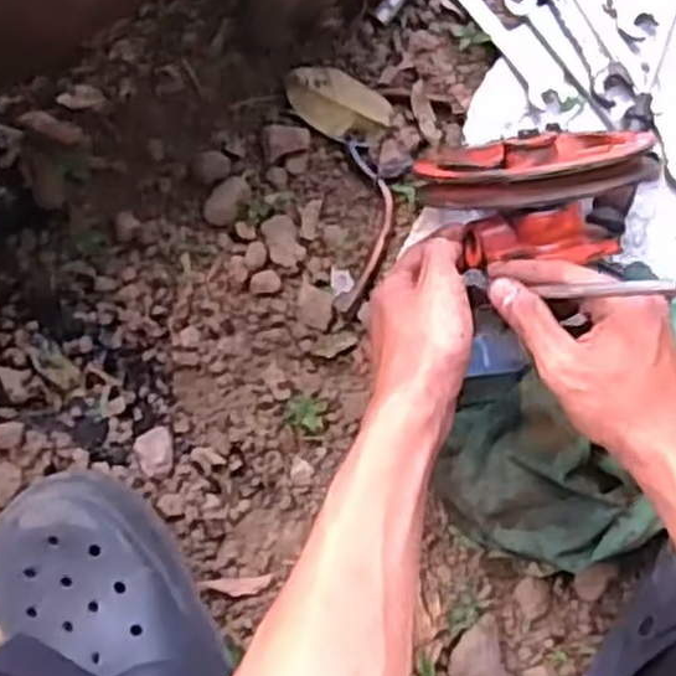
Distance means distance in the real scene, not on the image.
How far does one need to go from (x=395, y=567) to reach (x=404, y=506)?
0.032 m

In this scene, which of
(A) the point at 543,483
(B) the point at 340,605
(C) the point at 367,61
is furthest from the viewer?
(C) the point at 367,61

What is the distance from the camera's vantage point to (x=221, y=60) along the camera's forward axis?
0.668 metres

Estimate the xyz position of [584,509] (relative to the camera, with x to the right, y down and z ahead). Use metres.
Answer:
(0.151, 0.105, 0.557)

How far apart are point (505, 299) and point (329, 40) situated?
0.894 feet

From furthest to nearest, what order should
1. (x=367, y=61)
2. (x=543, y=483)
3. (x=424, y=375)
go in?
(x=367, y=61) > (x=543, y=483) > (x=424, y=375)

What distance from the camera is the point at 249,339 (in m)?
0.651

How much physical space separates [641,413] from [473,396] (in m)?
0.174

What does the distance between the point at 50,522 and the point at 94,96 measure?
0.293 m

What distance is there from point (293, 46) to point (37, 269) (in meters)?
0.233

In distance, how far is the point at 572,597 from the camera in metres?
0.632

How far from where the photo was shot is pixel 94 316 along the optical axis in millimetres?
645

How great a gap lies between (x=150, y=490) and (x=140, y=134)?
245mm

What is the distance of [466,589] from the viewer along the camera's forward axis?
630 millimetres

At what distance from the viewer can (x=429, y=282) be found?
49.7cm

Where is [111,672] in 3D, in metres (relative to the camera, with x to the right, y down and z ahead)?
(-0.125, 0.187, 0.539)

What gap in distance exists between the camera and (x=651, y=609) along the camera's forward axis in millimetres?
562

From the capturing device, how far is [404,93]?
66.5 cm

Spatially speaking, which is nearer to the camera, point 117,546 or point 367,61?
point 117,546

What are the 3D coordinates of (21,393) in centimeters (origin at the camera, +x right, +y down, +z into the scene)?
(-20.3, 3.6, 63.1)

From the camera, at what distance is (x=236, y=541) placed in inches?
24.99

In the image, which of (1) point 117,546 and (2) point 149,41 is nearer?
(1) point 117,546

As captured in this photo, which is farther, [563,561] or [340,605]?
[563,561]
